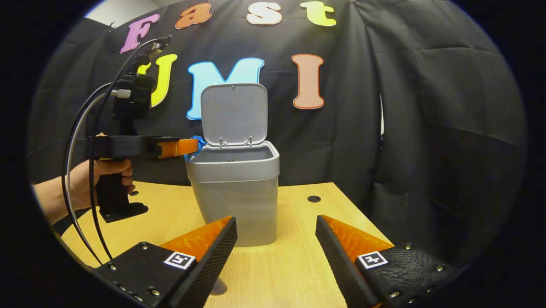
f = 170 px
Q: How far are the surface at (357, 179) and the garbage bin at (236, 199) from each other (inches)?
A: 26.2 inches.
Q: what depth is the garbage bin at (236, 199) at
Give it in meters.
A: 0.338 meters.
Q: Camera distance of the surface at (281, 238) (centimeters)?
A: 42.9 centimeters.
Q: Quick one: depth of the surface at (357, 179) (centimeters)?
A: 76.6 centimeters.
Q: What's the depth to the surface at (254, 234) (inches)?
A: 15.1 inches.
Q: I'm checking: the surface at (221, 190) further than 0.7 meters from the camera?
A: Nope.
